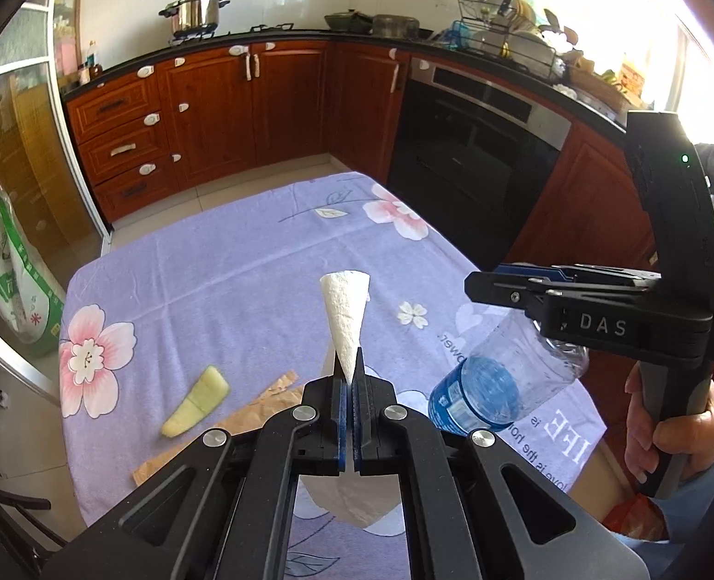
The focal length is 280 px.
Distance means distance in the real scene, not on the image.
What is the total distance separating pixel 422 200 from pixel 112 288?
1019 millimetres

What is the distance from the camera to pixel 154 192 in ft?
3.327

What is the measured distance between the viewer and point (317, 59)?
0.991 m

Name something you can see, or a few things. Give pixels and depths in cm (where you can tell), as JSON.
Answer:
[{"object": "torn brown paper scrap", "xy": [243, 417], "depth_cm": 22.5}, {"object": "black oven", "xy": [474, 140], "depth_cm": 71.7}, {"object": "blue label", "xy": [502, 384]}, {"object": "purple flowered tablecloth", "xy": [243, 283], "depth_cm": 32.5}, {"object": "pale green peel", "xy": [197, 400], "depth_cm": 22.3}, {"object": "green-white bag", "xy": [17, 283]}]

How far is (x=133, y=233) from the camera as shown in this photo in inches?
40.30

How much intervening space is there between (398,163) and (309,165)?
0.604 m

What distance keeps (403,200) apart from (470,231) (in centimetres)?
35.8

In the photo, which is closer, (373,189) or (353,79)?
(373,189)

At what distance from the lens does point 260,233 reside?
384 millimetres

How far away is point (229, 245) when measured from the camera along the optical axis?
1.191ft

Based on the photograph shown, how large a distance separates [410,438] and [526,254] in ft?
2.731

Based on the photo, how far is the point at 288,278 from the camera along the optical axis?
0.338 meters

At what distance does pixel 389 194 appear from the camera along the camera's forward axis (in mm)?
487

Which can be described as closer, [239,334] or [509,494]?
[509,494]

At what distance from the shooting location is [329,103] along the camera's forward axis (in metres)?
1.201

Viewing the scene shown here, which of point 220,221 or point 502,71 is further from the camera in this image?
point 502,71

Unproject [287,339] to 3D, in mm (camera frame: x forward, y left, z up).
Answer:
(287, 73, -51)

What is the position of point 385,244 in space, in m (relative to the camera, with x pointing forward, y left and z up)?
(0.397, -0.041, 0.064)
